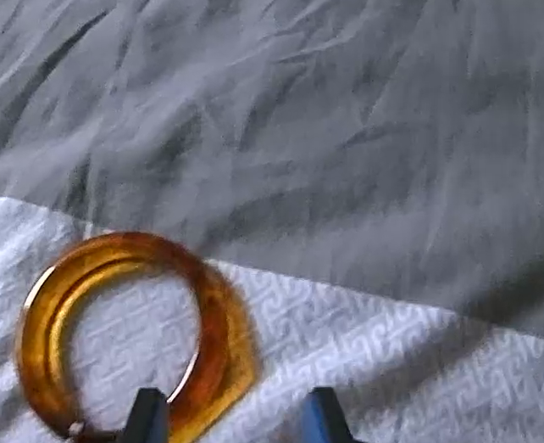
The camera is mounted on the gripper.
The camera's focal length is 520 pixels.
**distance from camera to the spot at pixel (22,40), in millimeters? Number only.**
229

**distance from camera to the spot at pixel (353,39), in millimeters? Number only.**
192

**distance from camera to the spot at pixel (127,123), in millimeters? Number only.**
196

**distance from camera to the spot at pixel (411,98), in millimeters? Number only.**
179

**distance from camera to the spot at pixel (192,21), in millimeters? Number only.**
210

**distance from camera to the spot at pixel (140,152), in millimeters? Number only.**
189

